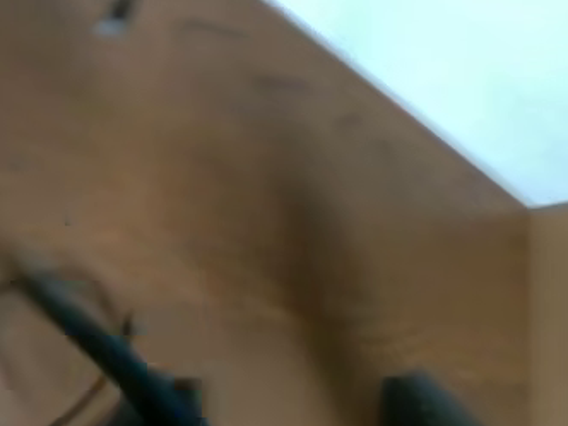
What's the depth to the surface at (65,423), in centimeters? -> 40.9 centimeters
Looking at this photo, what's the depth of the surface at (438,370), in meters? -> 0.765 meters
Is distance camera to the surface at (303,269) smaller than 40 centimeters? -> no
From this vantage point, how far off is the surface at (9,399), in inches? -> 15.2 inches
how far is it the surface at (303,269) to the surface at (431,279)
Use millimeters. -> 261 millimeters
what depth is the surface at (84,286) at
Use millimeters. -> 435 millimeters
